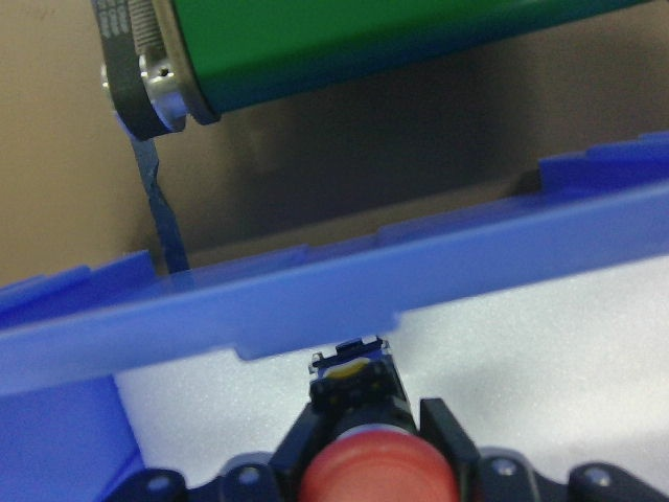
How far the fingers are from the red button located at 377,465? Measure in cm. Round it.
5 cm

